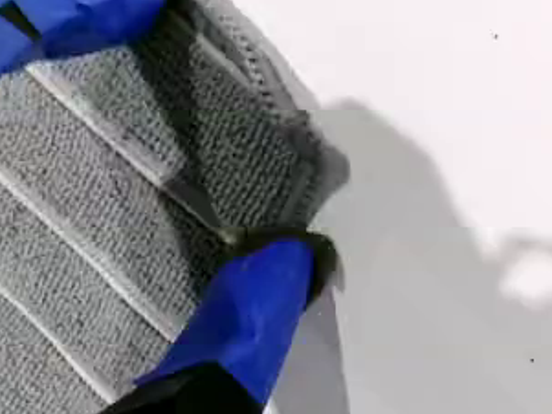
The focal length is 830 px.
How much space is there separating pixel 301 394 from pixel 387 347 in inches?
0.83

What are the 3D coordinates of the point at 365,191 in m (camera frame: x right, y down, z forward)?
(0.013, -0.002, 0.122)

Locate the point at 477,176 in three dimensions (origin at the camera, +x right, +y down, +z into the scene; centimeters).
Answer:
(2.7, -0.4, 11.0)

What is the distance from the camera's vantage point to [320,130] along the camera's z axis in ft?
0.406

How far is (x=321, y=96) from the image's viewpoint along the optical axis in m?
0.122

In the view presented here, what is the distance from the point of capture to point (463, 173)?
4.37 inches

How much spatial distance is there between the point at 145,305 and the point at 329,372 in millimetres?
37

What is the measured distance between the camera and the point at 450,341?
4.70 inches

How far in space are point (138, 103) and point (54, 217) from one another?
0.030m

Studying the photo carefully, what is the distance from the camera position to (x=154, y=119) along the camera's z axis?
141 mm

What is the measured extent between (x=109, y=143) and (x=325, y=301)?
0.155 feet

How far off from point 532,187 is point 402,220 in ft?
0.071

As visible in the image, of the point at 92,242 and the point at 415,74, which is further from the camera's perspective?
the point at 92,242

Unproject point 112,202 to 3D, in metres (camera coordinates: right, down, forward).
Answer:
(-0.028, -0.001, 0.150)

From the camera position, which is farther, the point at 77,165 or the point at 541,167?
the point at 77,165

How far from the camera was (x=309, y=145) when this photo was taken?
4.95 inches

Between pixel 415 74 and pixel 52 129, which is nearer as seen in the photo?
pixel 415 74

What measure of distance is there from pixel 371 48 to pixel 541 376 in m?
0.051

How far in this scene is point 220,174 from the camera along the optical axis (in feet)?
0.452

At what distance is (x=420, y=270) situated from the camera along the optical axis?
120 mm

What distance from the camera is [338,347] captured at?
13.3 cm
